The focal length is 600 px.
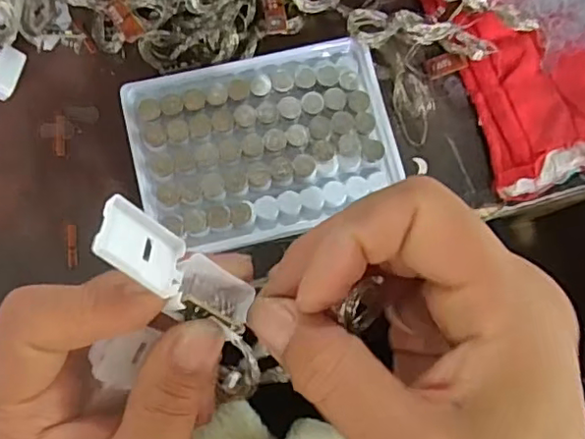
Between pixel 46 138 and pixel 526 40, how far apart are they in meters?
0.264

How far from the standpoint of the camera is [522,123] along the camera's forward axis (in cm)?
33.0

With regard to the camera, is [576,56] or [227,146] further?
[576,56]

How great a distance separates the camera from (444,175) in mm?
329

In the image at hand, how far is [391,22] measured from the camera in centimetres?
32.3

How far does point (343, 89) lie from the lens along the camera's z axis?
31.2 cm

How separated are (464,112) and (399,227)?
195mm

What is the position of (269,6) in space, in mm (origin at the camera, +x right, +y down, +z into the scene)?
(-12, -111, 314)

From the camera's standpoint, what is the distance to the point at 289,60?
0.320 meters

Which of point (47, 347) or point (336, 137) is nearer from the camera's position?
point (47, 347)

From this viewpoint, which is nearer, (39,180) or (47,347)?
(47,347)

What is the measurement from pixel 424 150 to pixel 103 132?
0.564ft

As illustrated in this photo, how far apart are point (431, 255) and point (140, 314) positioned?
8.1 centimetres

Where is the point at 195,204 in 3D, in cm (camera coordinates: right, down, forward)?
(-4.9, -0.7, 29.8)

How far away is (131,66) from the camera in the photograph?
321 mm

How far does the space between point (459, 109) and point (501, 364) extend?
0.209 m

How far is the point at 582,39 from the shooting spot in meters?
0.345

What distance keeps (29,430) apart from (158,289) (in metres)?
0.059

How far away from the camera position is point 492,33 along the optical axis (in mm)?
338

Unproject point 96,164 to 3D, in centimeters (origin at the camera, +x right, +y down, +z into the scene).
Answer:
(-10.3, -2.9, 30.7)

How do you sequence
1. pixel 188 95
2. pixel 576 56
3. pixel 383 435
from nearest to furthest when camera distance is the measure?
pixel 383 435 → pixel 188 95 → pixel 576 56

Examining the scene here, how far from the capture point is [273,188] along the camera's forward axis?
304mm

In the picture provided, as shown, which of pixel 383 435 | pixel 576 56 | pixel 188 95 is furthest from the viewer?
pixel 576 56
